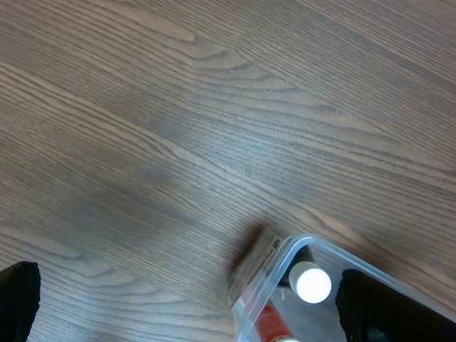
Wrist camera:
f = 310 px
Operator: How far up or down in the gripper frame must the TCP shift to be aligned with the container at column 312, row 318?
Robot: 26.0cm down.
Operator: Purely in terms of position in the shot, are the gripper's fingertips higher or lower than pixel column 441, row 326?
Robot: Higher.
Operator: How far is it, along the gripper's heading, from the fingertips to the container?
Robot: Around 19.2cm.
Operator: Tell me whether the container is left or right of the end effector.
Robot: Right.
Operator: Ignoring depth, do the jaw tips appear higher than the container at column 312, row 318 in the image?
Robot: Yes.
